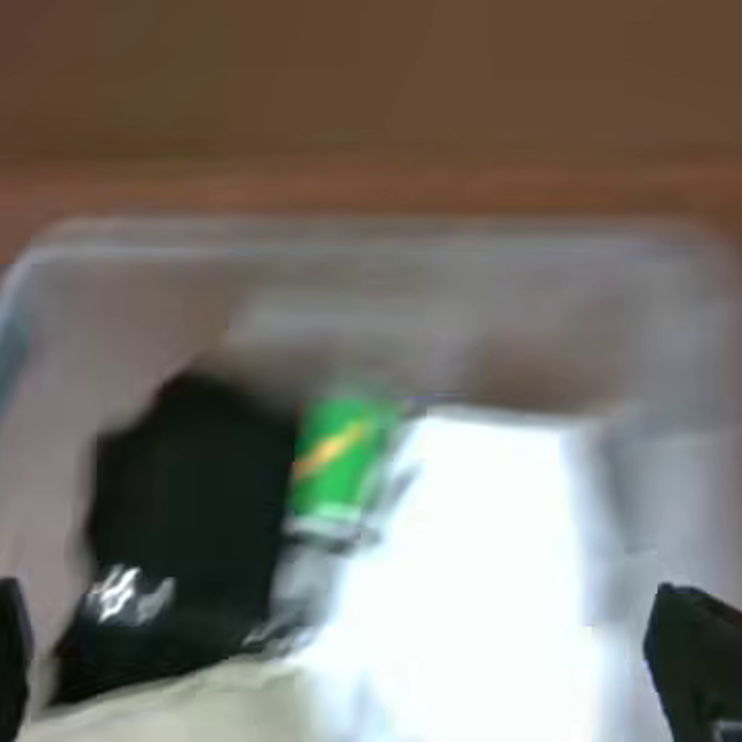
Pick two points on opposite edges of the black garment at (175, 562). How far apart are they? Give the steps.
Actual size: about 13.0 cm
Opposite edges: (152, 679), (213, 380)
Size in pixels = sqrt((213 - 152)^2 + (679 - 380)^2) = 305 px
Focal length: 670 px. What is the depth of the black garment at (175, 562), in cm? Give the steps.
Depth = focal length * actual size / size in pixels = 670 * 13.0 / 305 = 28.6 cm
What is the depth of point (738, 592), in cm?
29.2
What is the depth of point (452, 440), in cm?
29.5
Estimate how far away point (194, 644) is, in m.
0.266
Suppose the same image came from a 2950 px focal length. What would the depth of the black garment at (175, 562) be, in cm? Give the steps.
Depth = focal length * actual size / size in pixels = 2950 * 13.0 / 305 = 125.7 cm
